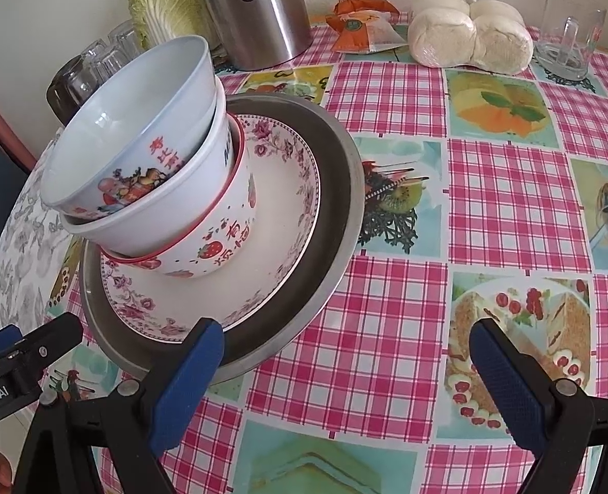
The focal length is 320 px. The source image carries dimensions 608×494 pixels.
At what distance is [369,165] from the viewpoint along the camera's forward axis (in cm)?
25.8

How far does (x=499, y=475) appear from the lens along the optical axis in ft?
0.43

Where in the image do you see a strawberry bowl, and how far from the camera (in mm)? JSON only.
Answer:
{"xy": [212, 251], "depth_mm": 174}

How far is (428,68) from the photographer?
0.30 meters

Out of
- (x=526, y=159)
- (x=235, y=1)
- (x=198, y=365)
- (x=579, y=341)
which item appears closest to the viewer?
(x=198, y=365)

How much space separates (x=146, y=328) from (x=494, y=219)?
0.840 ft

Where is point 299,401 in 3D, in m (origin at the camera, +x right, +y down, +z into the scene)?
(-0.005, 0.101, 0.189)

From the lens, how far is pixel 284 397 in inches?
7.60

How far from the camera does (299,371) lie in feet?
0.65

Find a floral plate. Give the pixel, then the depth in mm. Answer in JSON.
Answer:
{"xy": [289, 209], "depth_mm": 213}

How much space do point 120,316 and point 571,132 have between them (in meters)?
0.42

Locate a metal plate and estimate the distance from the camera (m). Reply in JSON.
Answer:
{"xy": [341, 209], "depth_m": 0.175}

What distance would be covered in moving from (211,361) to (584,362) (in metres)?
0.23

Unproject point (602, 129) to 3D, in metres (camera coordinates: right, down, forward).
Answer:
(0.313, -0.124, 0.205)

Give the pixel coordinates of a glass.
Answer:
(567, 34)

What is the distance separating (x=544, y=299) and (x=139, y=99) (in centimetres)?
29.9

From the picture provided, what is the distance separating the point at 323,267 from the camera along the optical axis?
16.3 centimetres

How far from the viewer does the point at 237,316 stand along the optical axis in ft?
0.57

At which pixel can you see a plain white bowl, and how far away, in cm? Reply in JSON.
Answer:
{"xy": [160, 214], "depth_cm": 12.9}

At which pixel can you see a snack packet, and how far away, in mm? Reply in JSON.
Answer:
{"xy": [360, 24], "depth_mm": 303}

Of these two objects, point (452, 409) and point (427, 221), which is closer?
point (452, 409)

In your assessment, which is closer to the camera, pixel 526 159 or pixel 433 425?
pixel 433 425

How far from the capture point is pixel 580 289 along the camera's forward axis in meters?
0.16
